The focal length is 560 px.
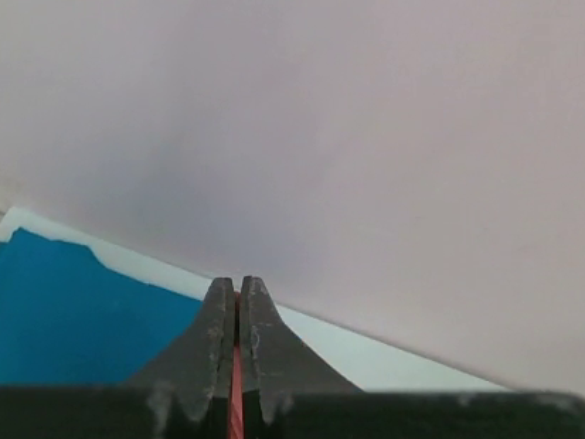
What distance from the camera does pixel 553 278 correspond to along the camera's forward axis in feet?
1.23

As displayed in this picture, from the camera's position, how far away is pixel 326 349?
18.51 inches

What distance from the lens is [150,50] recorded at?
28.8 cm

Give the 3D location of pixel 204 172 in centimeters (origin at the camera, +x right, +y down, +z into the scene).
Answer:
(-5.8, -3.1, 35.8)

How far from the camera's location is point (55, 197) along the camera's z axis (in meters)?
0.41

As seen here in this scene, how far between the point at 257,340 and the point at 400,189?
24.9cm

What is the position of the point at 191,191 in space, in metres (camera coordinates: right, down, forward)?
(-0.070, -0.019, 0.377)

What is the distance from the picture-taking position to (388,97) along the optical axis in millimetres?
284

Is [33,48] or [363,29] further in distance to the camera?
[33,48]

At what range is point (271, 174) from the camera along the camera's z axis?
0.35 meters

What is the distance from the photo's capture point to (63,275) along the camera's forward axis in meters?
0.40

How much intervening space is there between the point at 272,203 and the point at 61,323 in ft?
0.56

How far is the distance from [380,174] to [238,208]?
0.10m

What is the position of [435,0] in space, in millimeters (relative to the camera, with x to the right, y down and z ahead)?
(60, -93, 241)

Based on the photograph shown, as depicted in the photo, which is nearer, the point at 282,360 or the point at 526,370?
the point at 282,360

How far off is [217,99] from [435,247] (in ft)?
0.56

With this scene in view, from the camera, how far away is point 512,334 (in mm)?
439

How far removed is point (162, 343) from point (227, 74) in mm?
204

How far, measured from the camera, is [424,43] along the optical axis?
10.14 inches

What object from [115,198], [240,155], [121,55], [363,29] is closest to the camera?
[363,29]

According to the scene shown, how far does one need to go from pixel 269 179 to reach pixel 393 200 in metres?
0.08

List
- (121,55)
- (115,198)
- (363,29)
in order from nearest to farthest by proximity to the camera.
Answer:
(363,29), (121,55), (115,198)

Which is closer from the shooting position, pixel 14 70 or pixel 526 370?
pixel 14 70
